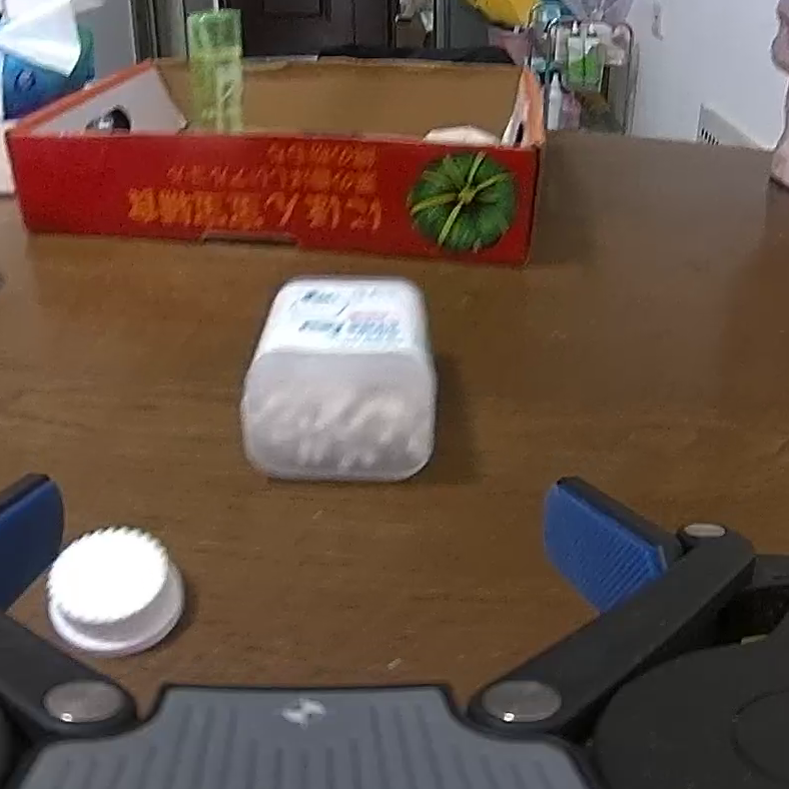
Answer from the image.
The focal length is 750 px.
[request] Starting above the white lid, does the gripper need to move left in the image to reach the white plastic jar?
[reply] no
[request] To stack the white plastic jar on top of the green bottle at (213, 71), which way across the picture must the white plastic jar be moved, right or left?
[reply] left
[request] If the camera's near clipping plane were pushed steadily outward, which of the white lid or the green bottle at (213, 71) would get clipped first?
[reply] the white lid
